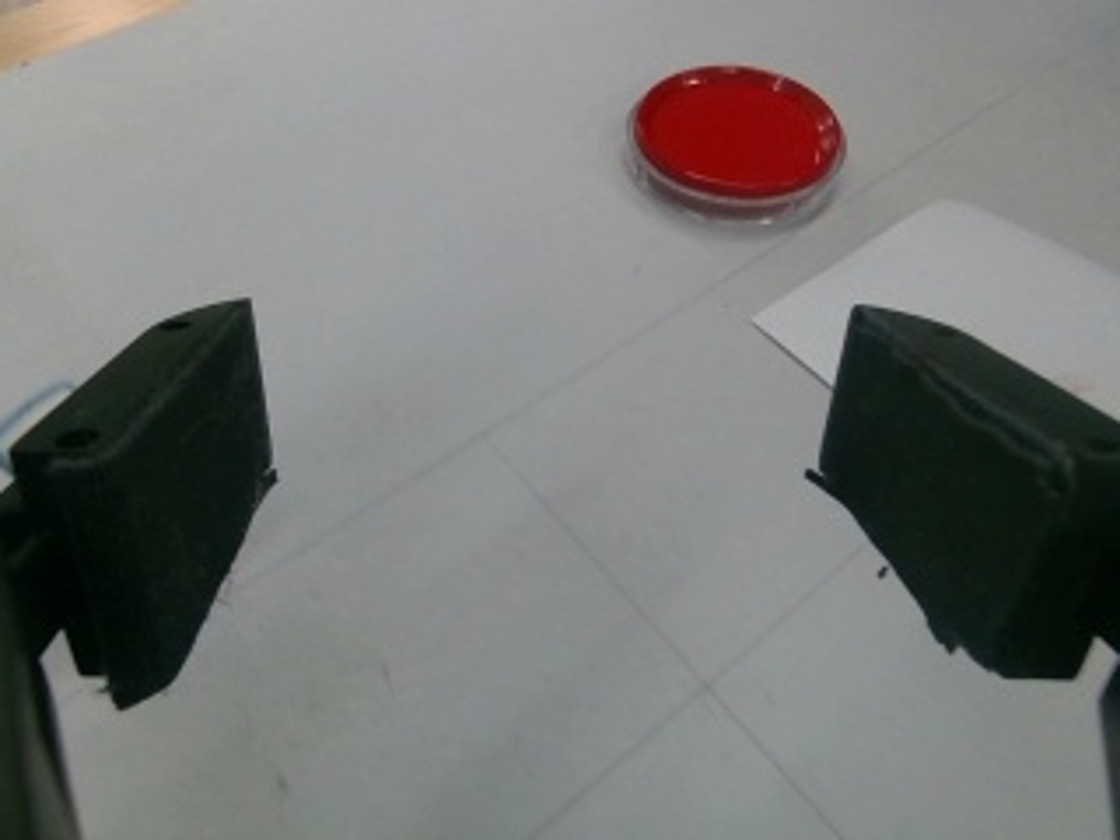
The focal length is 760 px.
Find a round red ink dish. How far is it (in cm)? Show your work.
Pixel: (736, 131)
Endpoints: (631, 145), (845, 145)
Span in pixels = 845 − 631 = 214 px
Physical span ≈ 7.7 cm
Depth = focal length × physical span ÷ span in pixels = 760 × 7.7 ÷ 214 = 27.3 cm
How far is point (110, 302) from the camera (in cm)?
25.8
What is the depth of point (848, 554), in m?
0.201
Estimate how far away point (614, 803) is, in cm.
17.0
